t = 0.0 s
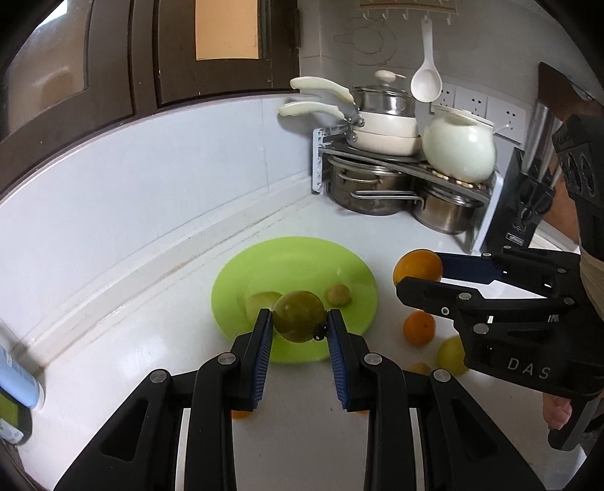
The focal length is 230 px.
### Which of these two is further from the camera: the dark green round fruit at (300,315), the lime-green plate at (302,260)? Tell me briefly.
The lime-green plate is more distant.

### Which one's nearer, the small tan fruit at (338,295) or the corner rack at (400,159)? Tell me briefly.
I'd say the small tan fruit.

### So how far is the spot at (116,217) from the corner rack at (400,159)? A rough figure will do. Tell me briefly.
It's about 50 cm.

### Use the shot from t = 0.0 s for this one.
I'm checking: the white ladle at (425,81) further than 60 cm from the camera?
no

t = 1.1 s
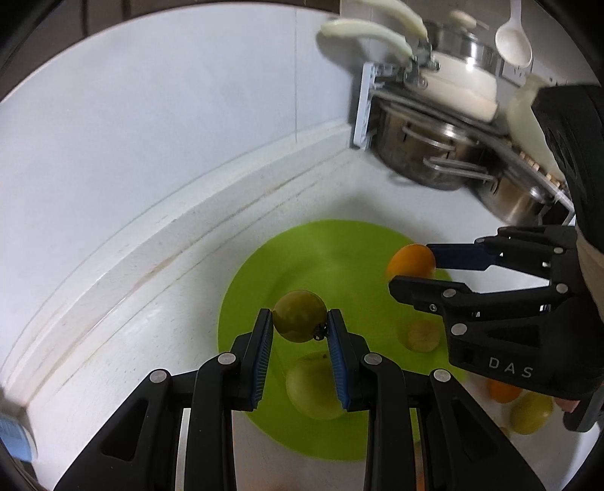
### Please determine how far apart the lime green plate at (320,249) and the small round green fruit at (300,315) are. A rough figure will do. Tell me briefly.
It comes to 12 cm.

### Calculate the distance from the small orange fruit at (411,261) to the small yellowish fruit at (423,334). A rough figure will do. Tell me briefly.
My estimate is 7 cm.

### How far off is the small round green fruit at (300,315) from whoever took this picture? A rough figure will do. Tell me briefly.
It's roughly 11 cm from the lens.

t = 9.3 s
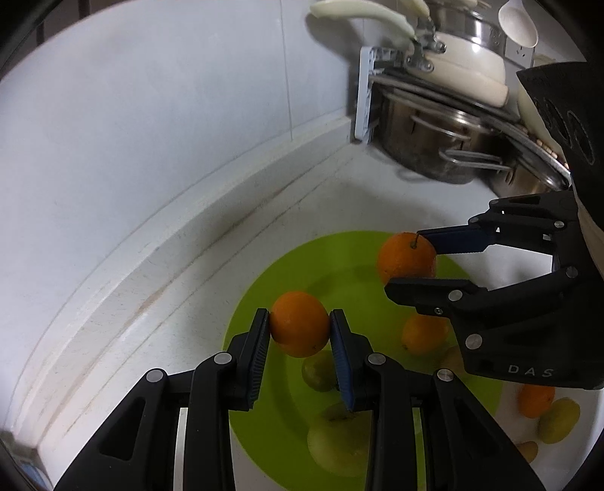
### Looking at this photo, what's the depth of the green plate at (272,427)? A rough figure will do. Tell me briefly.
Its depth is about 12 cm.

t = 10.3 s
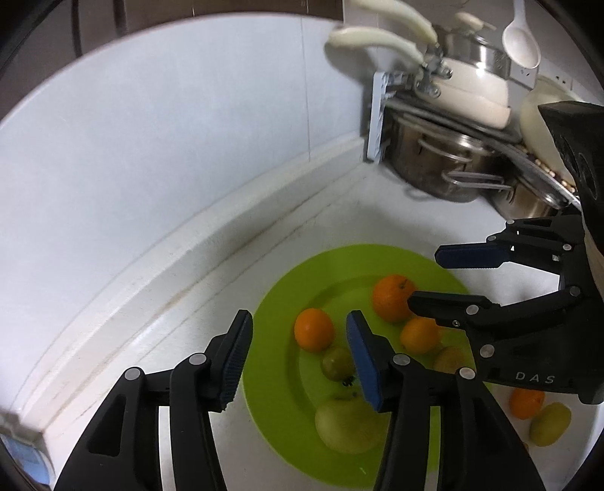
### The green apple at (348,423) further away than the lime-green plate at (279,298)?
no

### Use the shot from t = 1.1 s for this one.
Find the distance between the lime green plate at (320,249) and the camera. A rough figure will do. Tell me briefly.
23 cm from the camera.

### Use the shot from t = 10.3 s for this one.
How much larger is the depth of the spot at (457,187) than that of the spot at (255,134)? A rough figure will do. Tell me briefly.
The gap is 6 cm.

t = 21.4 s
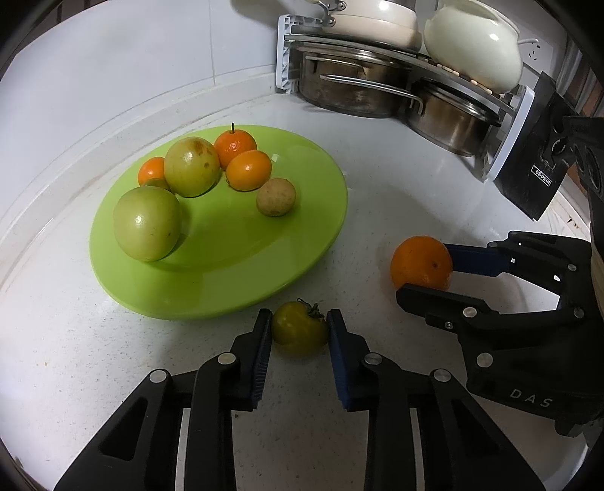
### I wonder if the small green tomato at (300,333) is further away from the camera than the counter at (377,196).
no

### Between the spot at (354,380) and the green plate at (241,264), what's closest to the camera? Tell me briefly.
The nearer one is the spot at (354,380).

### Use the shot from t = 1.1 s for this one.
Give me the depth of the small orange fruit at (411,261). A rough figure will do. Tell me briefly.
Its depth is about 14 cm.

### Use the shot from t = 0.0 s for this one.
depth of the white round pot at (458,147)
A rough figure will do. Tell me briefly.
29 cm from the camera.

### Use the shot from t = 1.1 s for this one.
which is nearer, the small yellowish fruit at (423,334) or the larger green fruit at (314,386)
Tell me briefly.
The larger green fruit is closer.

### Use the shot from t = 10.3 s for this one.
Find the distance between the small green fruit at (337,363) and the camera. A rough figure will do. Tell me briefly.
Depth: 15 cm.

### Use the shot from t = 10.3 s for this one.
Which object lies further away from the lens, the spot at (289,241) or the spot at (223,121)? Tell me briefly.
It's the spot at (289,241).

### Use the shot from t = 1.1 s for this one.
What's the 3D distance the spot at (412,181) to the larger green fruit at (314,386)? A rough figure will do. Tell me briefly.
Roughly 34 cm in a straight line.

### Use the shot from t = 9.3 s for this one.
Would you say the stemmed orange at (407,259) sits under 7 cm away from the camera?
no

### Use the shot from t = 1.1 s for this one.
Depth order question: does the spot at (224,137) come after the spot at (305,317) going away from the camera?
yes

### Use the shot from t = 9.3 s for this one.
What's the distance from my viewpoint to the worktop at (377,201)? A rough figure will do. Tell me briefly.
Around 26 cm.

